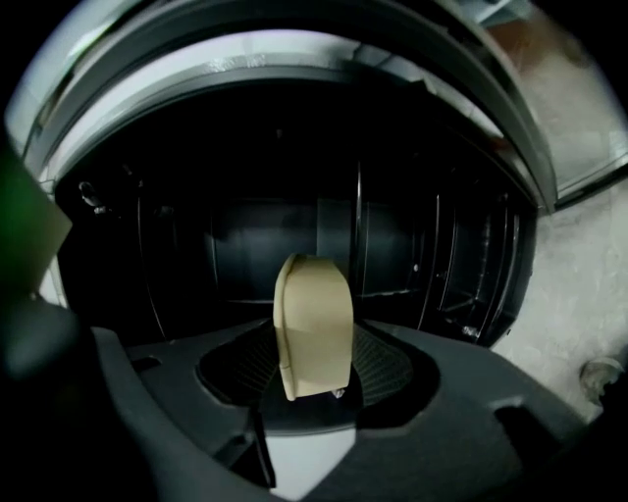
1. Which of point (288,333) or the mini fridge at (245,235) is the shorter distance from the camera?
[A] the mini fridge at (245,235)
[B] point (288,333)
B
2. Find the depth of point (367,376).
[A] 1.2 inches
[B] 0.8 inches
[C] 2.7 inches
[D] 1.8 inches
C
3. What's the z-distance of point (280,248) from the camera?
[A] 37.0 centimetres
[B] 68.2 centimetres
A
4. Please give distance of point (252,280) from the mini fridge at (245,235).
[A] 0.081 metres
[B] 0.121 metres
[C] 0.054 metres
B
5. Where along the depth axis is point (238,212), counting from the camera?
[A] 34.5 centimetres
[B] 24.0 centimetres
A
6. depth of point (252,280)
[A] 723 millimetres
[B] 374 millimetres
B
